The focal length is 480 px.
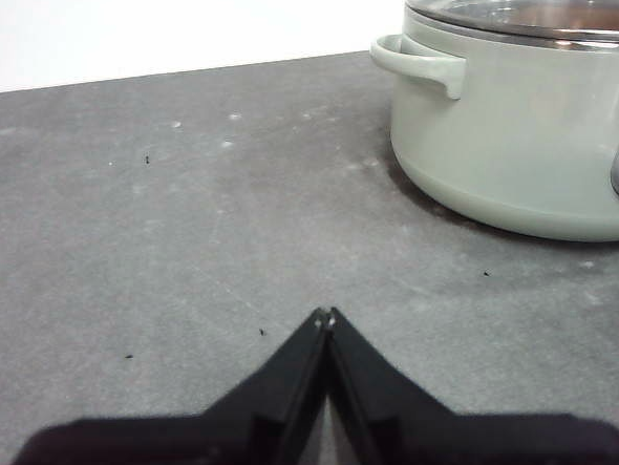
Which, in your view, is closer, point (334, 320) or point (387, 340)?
point (334, 320)

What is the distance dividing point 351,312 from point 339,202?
0.124 meters

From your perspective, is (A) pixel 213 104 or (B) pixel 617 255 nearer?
(B) pixel 617 255

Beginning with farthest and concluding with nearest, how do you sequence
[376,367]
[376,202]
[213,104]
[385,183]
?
[213,104], [385,183], [376,202], [376,367]

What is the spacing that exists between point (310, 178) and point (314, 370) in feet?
1.067

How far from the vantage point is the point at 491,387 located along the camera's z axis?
23.6cm

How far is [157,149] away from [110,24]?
0.275m

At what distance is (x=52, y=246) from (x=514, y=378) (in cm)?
31.8

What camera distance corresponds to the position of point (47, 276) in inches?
12.84

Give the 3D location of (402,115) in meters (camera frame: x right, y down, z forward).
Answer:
(0.070, -0.088, 0.357)

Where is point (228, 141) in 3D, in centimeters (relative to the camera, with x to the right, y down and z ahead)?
(-8.3, -9.4, 49.2)

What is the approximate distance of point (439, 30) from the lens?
29.2 centimetres

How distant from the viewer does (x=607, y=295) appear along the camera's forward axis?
28.0 centimetres

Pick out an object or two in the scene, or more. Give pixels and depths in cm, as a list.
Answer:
- pot [527, 132]: 27.6 cm

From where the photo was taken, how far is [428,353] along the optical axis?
25.5cm

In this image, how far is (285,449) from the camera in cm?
7.5

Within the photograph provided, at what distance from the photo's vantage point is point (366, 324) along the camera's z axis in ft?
0.900

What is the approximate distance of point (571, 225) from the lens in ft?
0.983
